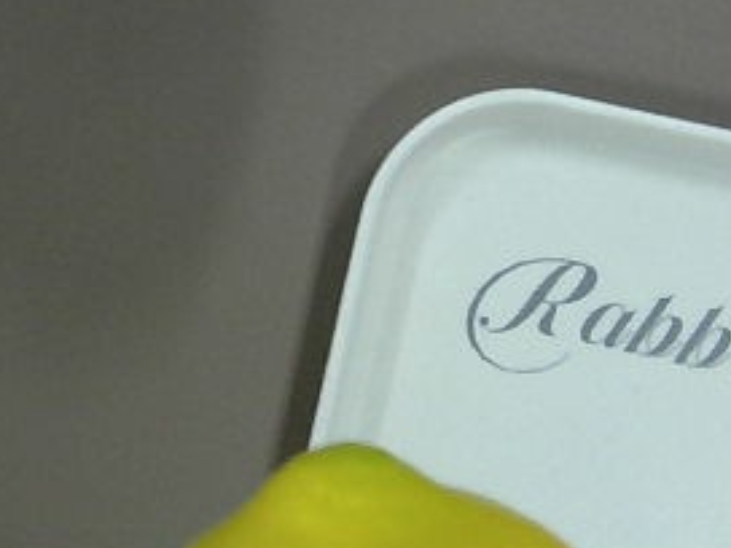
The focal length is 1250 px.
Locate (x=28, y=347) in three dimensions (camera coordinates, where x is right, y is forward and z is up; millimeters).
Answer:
(-77, 285, -17)

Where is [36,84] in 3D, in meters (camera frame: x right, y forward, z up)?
(-0.075, 0.278, 0.043)

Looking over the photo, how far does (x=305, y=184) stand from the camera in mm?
283

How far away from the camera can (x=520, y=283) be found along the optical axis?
28.7 cm

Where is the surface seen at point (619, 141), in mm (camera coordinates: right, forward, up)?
(56, 281, 30)

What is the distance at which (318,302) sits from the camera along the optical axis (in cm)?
28.7

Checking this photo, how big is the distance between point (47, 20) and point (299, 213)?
7.2cm

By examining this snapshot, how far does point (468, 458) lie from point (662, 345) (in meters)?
0.05

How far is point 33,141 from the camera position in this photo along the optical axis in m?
0.28

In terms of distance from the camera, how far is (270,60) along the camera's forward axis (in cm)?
28.0

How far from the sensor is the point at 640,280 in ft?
0.95

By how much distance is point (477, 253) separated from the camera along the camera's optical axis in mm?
286

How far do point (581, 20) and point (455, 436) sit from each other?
0.324 ft

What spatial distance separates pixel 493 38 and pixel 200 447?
115 millimetres

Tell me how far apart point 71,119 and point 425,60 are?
0.08 metres

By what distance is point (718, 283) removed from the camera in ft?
0.95

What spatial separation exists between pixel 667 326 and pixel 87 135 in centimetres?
13.9

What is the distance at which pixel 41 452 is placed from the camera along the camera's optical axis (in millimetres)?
288
